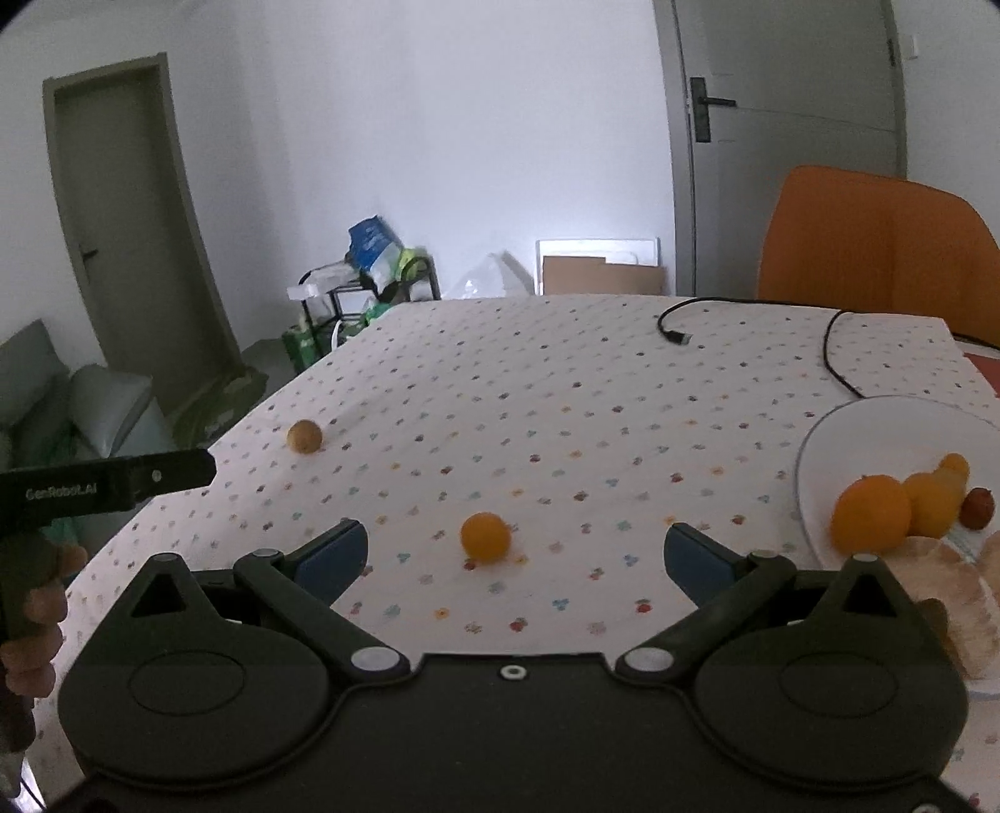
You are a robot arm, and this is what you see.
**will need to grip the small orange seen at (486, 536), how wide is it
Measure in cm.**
approximately 2.6 cm

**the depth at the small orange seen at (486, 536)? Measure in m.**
approximately 0.221 m

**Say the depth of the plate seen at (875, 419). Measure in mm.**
approximately 219 mm

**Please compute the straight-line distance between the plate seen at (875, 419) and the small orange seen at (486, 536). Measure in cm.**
approximately 23.7 cm

